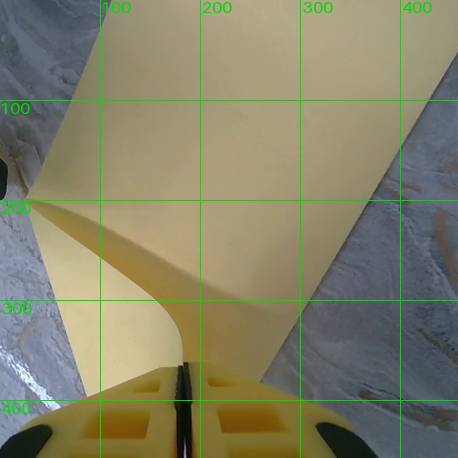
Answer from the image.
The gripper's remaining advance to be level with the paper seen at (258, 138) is 4.0 cm.
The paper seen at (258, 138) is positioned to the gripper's right.
